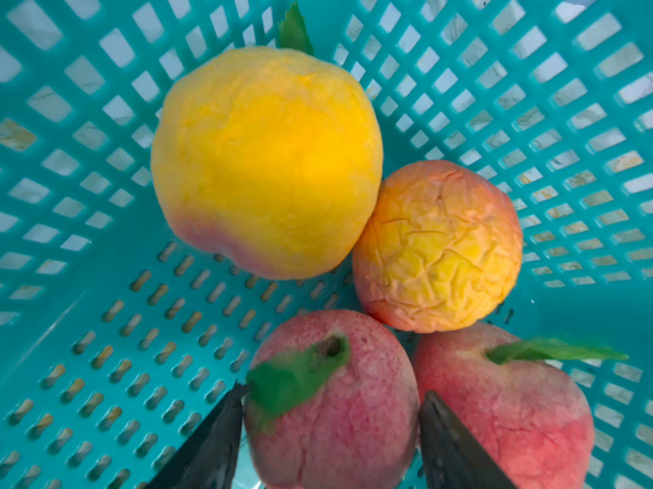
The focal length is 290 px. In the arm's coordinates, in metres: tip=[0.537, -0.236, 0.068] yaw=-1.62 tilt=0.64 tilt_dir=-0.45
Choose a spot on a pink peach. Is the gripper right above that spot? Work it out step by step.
Pink peach: at (329, 429)
Going straight down, the gripper lands at: (326, 406)
Error right in the image ≈ -0.002 m
Error up in the image ≈ -0.001 m
Image right, in the arm's axes = (cos(yaw), sin(yaw)) = (cos(-1.62), sin(-1.62)) = (-0.049, -0.999)
Image up, in the arm's axes = (-sin(yaw), cos(yaw)) = (0.999, -0.049)
Move = error right × image right + error up × image up = -0.002 × (-0.049, -0.999) + (-0.001) × (0.999, -0.049) = (-0.001, 0.002) m
Target = tip + move = (0.537, -0.236) + (-0.001, 0.002) = (0.536, -0.234) m
Length of the move = √((-0.001)² + 0.002²) = 0.002 m
Lined up (within 0.02 m)? 0.002 < 0.02, so yes
